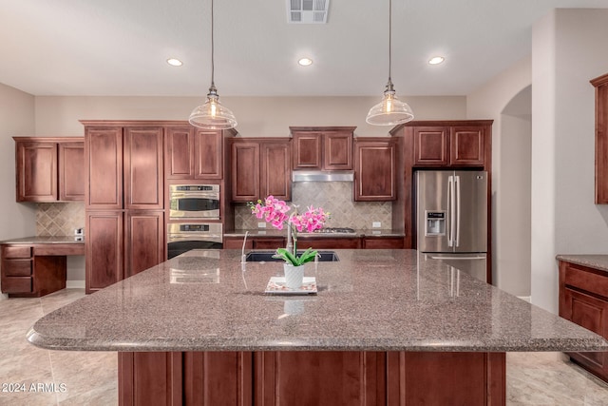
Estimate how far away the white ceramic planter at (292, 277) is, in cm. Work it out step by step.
Edge pixels: (292, 265), (293, 289)
True size: about 12.1 cm
Size in the image = sqrt((293 - 292)^2 + (289 - 265)^2) = 24 px
Focal length: about 310 px
Depth = focal length * true size / size in the image = 310 * 12.1 / 24 = 156.3 cm
